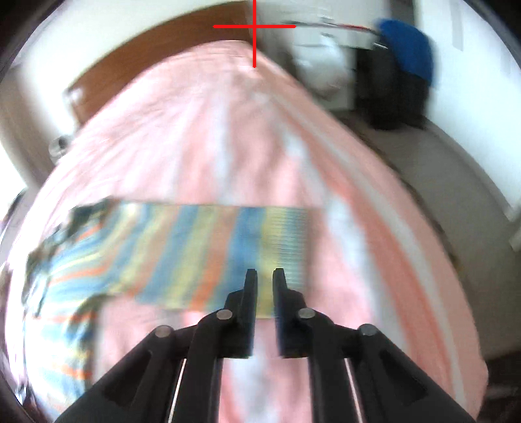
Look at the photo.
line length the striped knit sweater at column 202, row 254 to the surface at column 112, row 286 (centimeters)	14
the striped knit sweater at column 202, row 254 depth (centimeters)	19
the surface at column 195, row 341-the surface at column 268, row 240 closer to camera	surface at column 195, row 341
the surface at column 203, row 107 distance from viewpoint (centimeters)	46
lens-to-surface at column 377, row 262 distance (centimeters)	15
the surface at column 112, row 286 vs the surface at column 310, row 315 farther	surface at column 112, row 286
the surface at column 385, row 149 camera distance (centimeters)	120
